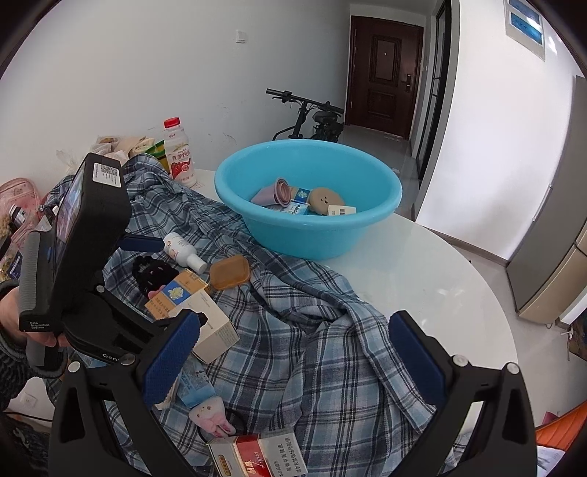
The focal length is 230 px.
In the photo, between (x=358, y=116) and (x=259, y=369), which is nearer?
(x=259, y=369)

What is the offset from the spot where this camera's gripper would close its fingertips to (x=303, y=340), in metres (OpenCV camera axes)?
(0.012, 0.077, 0.124)

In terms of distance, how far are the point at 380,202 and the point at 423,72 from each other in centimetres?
362.3

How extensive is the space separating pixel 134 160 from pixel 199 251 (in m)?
0.334

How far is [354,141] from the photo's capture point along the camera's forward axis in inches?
117.02

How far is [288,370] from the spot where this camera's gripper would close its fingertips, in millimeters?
145

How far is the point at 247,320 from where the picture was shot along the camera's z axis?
283 millimetres

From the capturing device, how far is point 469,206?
120.3 cm

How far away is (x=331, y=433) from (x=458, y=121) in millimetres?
1521

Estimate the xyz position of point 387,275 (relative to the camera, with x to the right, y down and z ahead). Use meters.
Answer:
(0.155, 0.048, 0.342)

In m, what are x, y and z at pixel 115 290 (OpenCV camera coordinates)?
(-0.297, 0.075, 0.289)

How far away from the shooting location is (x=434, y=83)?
176.8cm

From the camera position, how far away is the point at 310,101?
3.814ft

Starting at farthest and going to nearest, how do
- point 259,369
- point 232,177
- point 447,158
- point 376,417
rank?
point 447,158 > point 232,177 > point 259,369 > point 376,417

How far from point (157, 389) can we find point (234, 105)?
1.468 metres

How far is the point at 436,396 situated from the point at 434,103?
2881mm

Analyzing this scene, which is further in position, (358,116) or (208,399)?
(358,116)

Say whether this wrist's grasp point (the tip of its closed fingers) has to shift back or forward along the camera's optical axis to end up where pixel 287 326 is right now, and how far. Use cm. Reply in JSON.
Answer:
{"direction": "forward", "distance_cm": 11.9}

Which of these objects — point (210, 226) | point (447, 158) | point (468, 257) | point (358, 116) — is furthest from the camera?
point (358, 116)

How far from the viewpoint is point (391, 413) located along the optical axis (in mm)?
170

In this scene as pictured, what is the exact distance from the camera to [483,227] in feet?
3.999

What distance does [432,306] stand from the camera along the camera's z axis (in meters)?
0.297

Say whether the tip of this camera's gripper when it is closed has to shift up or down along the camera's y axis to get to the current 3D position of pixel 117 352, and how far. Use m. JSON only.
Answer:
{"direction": "down", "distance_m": 0.030}

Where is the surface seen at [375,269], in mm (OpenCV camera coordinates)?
(136, 38, 351)

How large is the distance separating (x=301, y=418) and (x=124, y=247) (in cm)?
25.8

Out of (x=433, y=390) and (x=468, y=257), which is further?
(x=468, y=257)

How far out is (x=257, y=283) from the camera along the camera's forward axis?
0.304 m
